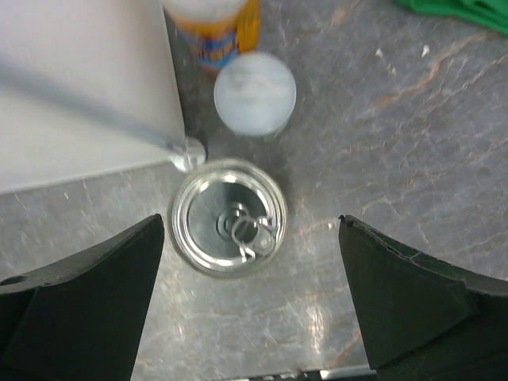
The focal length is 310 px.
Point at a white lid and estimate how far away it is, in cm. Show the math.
Pixel: (255, 93)
Endpoints: (255, 52), (255, 135)
Size in the image = 135 - 52 = 83 px
Actual size ≈ 6.8 cm
Distance from the camera = focal length * actual size / size in the image = 310 * 6.8 / 83 = 25.4 cm
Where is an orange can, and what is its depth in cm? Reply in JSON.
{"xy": [219, 29], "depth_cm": 20.3}
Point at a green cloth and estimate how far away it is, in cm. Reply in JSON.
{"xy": [489, 13], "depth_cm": 29.7}
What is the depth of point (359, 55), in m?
0.319
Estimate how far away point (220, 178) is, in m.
0.228
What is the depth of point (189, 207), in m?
0.228
